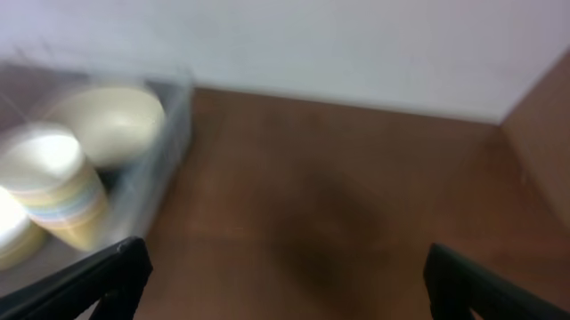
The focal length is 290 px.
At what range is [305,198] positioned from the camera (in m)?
0.483

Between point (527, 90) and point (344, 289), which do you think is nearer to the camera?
point (344, 289)

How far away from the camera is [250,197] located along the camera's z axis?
47.2cm

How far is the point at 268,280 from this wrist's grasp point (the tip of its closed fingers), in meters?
0.324

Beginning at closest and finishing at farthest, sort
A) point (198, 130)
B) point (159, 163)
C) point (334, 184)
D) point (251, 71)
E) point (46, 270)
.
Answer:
1. point (46, 270)
2. point (159, 163)
3. point (334, 184)
4. point (198, 130)
5. point (251, 71)

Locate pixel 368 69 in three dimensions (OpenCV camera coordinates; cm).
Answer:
(18.0, -18.7, 60.3)

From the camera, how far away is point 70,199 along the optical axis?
0.294 m

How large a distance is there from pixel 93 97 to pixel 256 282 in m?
0.382

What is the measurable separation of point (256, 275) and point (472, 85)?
593 mm

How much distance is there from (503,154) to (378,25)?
38.8 cm

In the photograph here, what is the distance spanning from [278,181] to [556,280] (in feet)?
1.490

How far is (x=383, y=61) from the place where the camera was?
58.8 cm

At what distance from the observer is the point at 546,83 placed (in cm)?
58.7

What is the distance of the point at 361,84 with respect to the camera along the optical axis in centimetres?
63.0

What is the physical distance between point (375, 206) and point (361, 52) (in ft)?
1.006

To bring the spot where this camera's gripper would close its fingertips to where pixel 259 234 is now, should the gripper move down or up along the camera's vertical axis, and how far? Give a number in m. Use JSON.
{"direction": "down", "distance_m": 0.078}

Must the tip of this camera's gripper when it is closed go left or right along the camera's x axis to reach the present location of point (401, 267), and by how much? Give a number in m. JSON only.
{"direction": "right", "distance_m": 0.176}

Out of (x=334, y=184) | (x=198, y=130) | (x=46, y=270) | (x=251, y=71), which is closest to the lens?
(x=46, y=270)

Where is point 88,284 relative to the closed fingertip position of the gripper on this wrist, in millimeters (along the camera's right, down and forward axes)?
(-46, -5, -26)

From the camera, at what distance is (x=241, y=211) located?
45.4 cm

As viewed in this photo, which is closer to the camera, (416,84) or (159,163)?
(159,163)

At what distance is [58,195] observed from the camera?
28.2cm

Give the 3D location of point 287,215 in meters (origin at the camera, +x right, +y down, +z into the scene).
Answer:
(0.008, 0.090, 0.459)

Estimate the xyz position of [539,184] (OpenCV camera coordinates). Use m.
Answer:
(0.507, 0.051, 0.565)

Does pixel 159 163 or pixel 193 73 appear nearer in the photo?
pixel 159 163

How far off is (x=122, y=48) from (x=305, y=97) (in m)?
0.397

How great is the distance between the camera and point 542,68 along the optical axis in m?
0.585
